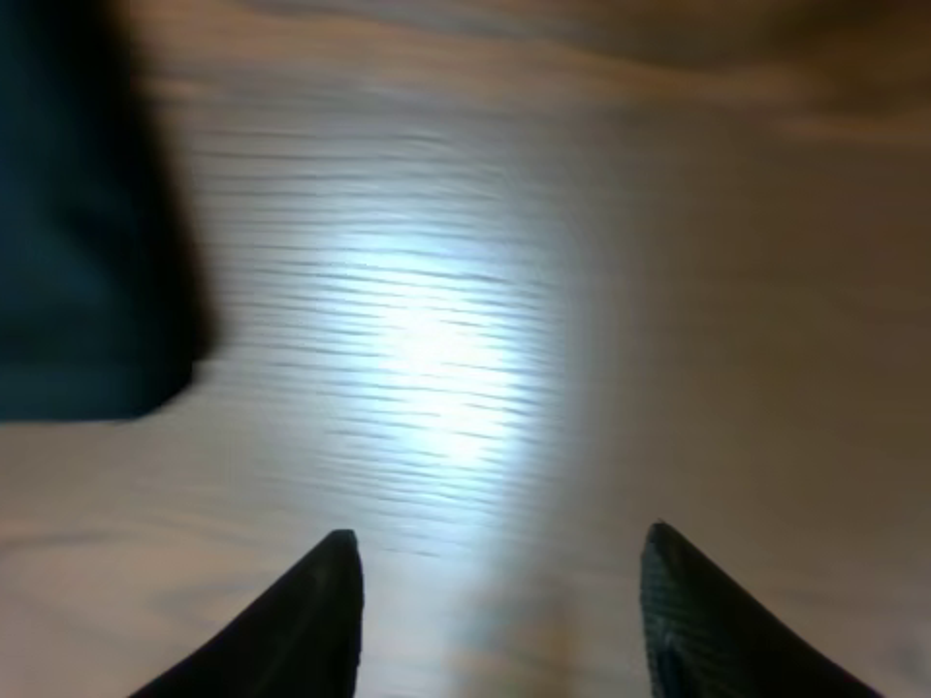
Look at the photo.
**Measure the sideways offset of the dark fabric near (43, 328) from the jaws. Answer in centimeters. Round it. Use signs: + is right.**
-15

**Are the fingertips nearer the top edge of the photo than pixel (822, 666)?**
yes

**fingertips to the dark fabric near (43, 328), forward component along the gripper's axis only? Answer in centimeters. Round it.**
11

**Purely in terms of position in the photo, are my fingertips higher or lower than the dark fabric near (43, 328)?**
lower

